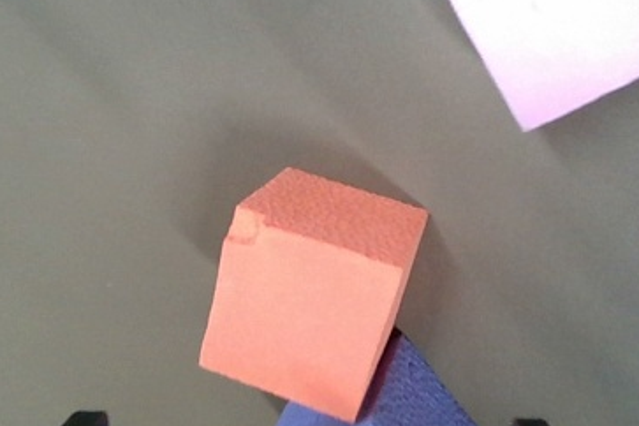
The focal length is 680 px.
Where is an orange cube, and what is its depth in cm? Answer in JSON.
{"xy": [319, 250], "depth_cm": 21.6}
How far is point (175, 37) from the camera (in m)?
0.268
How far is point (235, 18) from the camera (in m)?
0.260
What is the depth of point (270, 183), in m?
0.252
